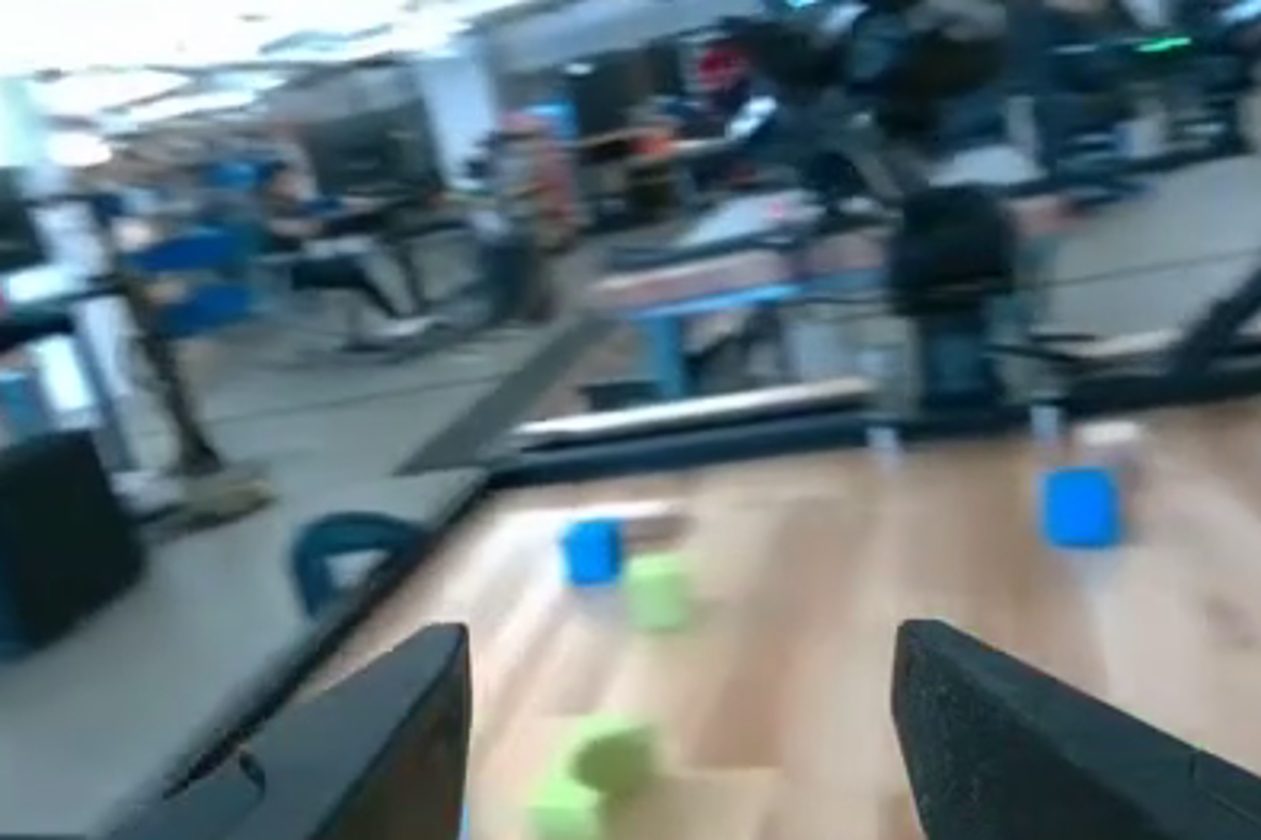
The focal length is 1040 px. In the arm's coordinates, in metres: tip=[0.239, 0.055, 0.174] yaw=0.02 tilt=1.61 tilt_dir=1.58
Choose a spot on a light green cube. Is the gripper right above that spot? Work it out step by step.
Light green cube: at (656, 579)
Going straight down, the gripper lands: below the picture
Gap right in the picture ≈ -0.020 m
Gap up in the picture ≈ 0.413 m
Picture right, in the arm's axes = (cos(yaw), sin(yaw)) = (cos(0.02), sin(0.02)) = (1.000, 0.020)
Picture up, in the arm's axes = (-sin(yaw), cos(yaw)) = (-0.020, 1.000)
Move = gap right × picture right + gap up × picture up = -0.020 × (1.000, 0.020) + 0.413 × (-0.020, 1.000) = (-0.028, 0.413) m
Goal = tip + move = (0.239, 0.055) + (-0.028, 0.413) = (0.211, 0.468) m
Distance to move = √((-0.028)² + 0.413²) = 0.414 m
Lined up (within 0.02 m)? 0.414 ≥ 0.02, so no
